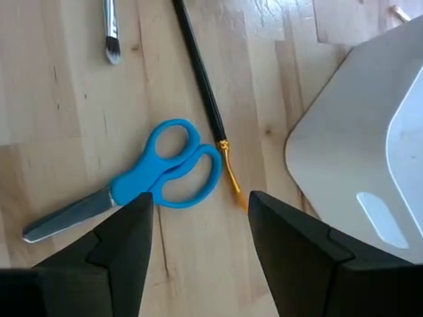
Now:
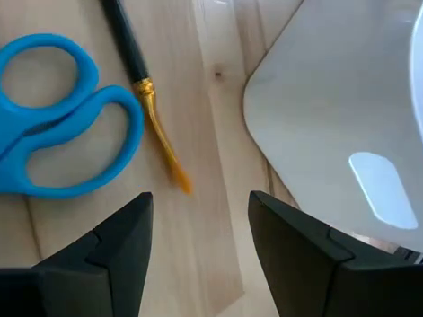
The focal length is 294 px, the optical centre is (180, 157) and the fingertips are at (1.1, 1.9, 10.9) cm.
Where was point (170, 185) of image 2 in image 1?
[234, 204]
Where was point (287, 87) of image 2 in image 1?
[316, 145]
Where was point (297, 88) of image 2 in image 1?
[322, 147]
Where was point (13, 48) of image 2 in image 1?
[160, 128]
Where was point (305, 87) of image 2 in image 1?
[327, 148]
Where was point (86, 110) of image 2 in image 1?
[192, 159]
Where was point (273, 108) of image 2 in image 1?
[306, 158]
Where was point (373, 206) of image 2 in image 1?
[377, 230]
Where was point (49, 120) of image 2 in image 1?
[175, 165]
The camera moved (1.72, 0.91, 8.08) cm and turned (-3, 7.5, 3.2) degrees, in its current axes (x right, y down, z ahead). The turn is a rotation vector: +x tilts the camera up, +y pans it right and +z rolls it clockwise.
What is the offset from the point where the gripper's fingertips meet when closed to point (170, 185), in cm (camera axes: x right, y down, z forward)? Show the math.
Match in image 1: (234, 204)
Lens distortion: small
With the camera's turn undone = (234, 204) rotated by (3, -7.5, -3.2) degrees = (197, 186)
Disparity in x = 197 − 170 = 27 px
Pixels from centre = 197 − 180 = 17 px
Depth = (focal length × move right − pixels from centre × move ahead) ÷ disparity = (294 × 1.72 − 17 × 8.08) ÷ 27 = (505.68 − 137.36) ÷ 27 = 368.32 ÷ 27 = 13.6 cm
Right of the camera = (x − centre x) × depth ÷ focal length = (170 − 180) × 13.6 ÷ 294 = -0.5 cm
Down from the camera = (y − centre y) × depth ÷ focal length = (185 − 157) × 13.6 ÷ 294 = 1.3 cm
From the fingertips = (right, down, depth) − fingertips = (-0.5, 1.3, 13.6) − (1.1, 1.9, 10.9) = (-1.6, -0.6, 2.7) cm
Between the fingers? no
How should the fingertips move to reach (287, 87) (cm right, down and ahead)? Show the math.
Match in image 1: (316, 145)
Lens distortion: small
With the camera's turn undone = (316, 145) rotated by (3, -7.5, -3.2) degrees = (271, 124)
Disparity in y = 124 − 87 = 37 px
Pixels from centre = 124 − 157 = -33 px
Depth = (focal length × move down − pixels from centre × move ahead) ÷ disparity = (294 × 0.91 − (-33) × 8.08) ÷ 37 = (267.54 − (-266.64)) ÷ 37 = 534.18 ÷ 37 = 14.4 cm
Right of the camera = (x − centre x) × depth ÷ focal length = (287 − 180) × 14.4 ÷ 294 = 5.2 cm
Down from the camera = (y − centre y) × depth ÷ focal length = (87 − 157) × 14.4 ÷ 294 = -3.4 cm
From the fingertips = (right, down, depth) − fingertips = (5.2, -3.4, 14.4) − (1.1, 1.9, 10.9) = (4.1, -5.3, 3.5) cm
Between the fingers? no
